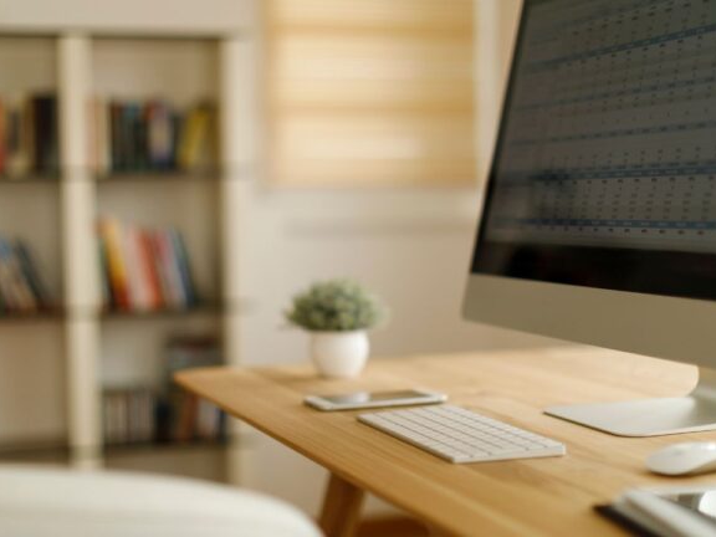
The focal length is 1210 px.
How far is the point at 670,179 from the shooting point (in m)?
1.44

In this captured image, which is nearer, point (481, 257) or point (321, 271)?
point (481, 257)

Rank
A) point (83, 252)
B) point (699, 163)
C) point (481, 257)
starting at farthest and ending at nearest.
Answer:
point (83, 252) → point (481, 257) → point (699, 163)

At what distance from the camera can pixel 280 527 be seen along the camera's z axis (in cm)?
59

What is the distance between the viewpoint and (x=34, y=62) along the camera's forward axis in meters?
3.33

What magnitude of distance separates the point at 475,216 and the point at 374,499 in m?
0.93

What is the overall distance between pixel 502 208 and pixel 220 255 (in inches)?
67.0

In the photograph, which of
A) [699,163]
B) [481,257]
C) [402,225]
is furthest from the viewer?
[402,225]

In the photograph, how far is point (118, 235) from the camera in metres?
3.27

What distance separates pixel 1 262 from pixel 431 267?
1.32 metres

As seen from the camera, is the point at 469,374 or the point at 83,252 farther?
the point at 83,252

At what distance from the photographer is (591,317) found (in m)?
1.53

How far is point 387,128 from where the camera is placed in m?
3.68

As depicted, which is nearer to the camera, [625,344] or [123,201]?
[625,344]

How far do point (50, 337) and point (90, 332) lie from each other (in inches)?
10.4

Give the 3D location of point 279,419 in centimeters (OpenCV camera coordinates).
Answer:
(-10, 19, 155)

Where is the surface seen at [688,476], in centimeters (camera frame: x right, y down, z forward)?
(32, 20, 120)

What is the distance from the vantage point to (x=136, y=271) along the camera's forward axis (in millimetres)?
3301

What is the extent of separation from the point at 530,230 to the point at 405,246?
203 centimetres

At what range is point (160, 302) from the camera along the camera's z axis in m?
3.32

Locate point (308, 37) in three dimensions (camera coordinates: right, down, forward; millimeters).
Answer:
(-145, -680, 3572)

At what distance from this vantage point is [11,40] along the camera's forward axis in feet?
10.8

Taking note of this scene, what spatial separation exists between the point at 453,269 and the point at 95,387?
1.20 metres
